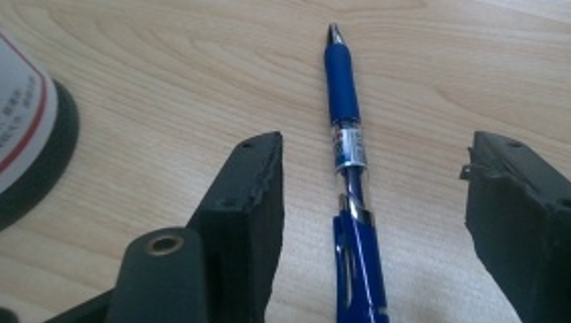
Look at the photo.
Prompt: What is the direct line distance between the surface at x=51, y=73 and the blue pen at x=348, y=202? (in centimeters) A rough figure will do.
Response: 15cm.

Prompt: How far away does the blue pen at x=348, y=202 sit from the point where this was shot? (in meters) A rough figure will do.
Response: 0.15m.

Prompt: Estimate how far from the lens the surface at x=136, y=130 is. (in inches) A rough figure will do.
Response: 8in.

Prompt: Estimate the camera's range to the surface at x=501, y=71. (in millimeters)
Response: 176mm.

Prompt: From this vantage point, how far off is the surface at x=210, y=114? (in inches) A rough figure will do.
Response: 7in.

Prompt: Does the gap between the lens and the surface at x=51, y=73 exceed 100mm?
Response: Yes.

